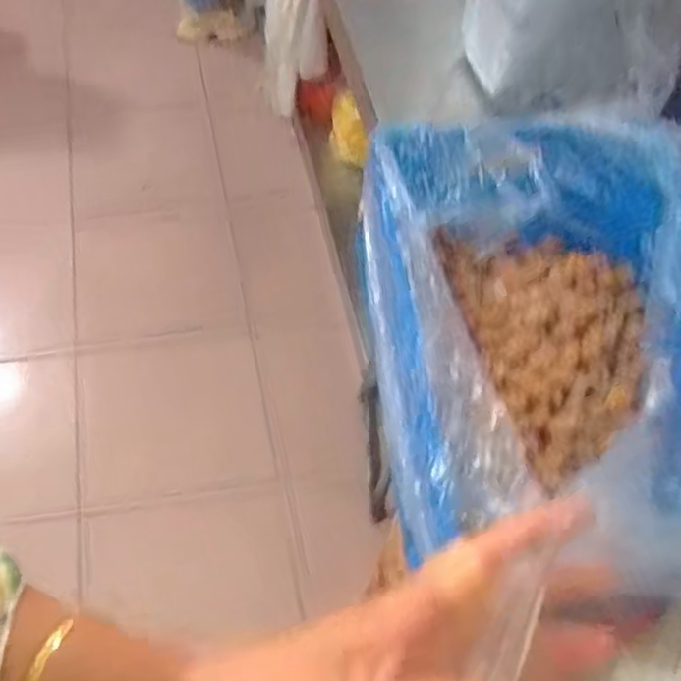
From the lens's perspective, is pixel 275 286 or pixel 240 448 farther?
pixel 275 286

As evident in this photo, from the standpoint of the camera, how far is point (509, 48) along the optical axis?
1099 millimetres

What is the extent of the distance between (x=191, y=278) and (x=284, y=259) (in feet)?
1.185

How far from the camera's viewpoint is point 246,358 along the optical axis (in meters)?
1.703

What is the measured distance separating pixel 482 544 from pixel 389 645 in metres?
0.048

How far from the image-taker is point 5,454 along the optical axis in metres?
1.713

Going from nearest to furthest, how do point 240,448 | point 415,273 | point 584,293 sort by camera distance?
point 415,273 → point 584,293 → point 240,448

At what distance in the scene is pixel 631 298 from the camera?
97.0 cm

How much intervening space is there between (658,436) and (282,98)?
1.766 metres

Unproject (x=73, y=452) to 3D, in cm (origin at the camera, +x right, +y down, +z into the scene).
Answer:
(-64.0, 26.7, 171.1)

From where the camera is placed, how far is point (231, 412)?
5.553 ft

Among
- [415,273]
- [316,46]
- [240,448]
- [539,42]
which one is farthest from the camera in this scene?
[316,46]

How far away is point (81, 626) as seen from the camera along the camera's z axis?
0.297 meters

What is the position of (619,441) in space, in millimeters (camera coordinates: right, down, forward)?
(270, 103, 792)

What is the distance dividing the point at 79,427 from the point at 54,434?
69mm

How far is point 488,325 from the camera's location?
34.05 inches

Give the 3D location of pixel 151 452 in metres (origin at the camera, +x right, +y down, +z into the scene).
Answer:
(-0.442, 0.262, 1.697)

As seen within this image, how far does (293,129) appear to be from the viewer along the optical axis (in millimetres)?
2246

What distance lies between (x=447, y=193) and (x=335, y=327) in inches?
41.15

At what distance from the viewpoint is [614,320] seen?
3.027 ft

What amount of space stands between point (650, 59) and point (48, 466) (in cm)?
142.7

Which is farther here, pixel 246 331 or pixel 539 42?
pixel 246 331

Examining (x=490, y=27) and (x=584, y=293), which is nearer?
(x=584, y=293)
